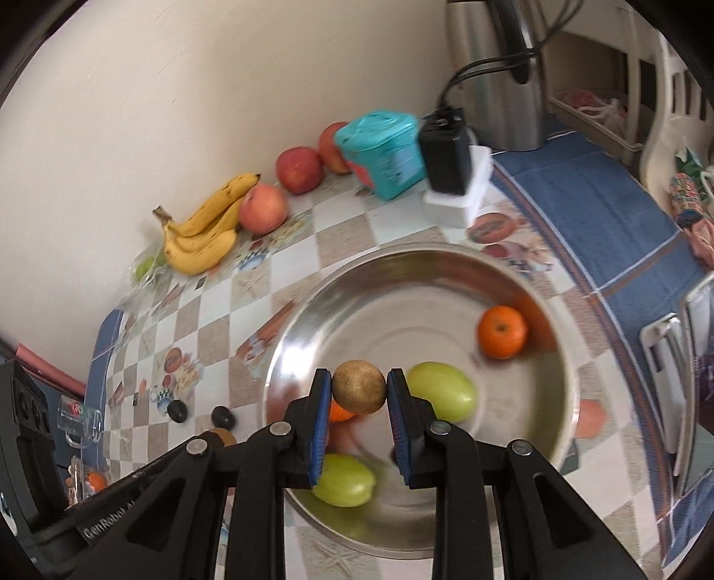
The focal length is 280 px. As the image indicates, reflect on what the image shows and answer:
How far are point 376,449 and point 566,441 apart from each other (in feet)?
0.441

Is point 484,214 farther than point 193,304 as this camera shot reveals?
No

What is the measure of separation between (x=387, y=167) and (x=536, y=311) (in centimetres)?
20.8

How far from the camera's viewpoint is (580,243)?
18.7cm

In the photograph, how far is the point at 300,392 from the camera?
225 millimetres

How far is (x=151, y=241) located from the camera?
1.559 feet

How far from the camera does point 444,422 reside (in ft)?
0.255

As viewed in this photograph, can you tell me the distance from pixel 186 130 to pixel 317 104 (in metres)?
0.225

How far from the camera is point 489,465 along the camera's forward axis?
0.207 ft

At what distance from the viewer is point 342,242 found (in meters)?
0.299

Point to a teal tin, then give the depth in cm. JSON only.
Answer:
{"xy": [383, 151], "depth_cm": 24.9}

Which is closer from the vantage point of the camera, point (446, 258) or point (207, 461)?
point (207, 461)

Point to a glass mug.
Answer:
(80,420)

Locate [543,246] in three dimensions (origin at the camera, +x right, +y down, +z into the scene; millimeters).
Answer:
(172, -56, 204)

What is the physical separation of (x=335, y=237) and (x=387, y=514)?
280 millimetres

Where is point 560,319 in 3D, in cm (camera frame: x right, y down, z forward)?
(16.1, 1.0, 17.1)

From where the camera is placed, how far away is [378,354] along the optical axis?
223 mm

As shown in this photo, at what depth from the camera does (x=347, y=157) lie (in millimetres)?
282

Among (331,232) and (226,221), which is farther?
(226,221)
